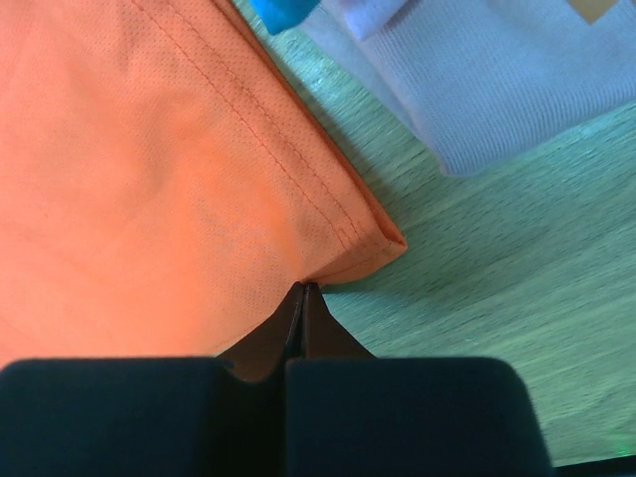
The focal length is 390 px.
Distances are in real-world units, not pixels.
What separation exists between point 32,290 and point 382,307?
179mm

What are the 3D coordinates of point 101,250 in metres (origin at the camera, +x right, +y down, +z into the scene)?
(-0.097, 0.005, 0.171)

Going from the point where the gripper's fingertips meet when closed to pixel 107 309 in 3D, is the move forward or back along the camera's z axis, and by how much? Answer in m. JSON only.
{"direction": "forward", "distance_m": 0.040}

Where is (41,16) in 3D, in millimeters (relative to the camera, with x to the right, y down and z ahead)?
(-93, -74, 128)

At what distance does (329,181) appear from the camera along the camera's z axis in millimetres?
124

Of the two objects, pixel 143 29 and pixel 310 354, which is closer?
pixel 310 354

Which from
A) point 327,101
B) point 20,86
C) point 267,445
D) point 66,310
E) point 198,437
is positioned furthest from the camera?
point 66,310

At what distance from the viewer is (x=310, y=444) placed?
1.17 inches

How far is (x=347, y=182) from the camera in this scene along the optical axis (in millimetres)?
123

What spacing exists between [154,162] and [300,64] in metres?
0.065

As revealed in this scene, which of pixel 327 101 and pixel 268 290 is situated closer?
pixel 327 101

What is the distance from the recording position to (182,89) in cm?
12.3

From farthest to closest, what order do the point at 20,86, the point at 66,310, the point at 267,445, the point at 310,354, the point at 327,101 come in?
the point at 66,310 → the point at 20,86 → the point at 327,101 → the point at 310,354 → the point at 267,445

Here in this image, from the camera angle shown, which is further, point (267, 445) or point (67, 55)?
point (67, 55)

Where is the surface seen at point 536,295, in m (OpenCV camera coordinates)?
(0.071, 0.018, 0.128)

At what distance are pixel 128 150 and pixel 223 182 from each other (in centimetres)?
3.8

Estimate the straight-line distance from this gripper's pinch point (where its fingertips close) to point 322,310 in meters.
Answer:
0.036

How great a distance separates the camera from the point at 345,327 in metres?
0.158

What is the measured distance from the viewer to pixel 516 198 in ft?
0.379

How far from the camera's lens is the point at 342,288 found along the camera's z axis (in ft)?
0.489

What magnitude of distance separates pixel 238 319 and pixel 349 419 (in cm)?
14.2

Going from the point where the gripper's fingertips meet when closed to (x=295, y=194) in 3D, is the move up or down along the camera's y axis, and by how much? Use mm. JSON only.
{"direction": "up", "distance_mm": 35}

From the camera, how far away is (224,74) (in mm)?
119

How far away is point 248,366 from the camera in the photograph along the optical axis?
0.075 metres

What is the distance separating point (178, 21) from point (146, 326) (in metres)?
0.135

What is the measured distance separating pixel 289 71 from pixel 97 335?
0.169m

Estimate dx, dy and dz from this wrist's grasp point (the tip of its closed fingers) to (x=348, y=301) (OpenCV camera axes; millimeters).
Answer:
(17, 4, 2)
